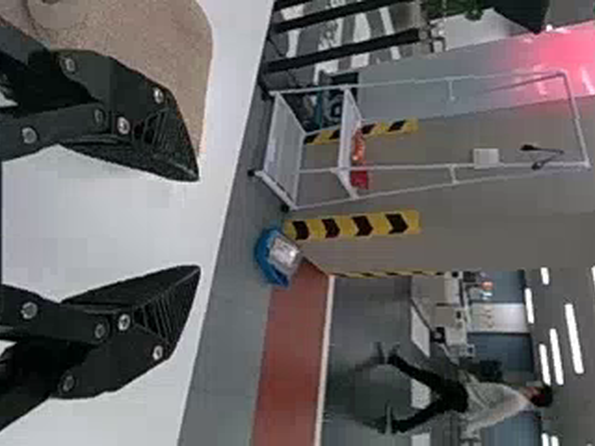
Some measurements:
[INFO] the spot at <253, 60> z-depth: 2 feet
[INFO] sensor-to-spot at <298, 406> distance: 8 feet
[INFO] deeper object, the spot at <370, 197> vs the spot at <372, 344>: the spot at <372, 344>
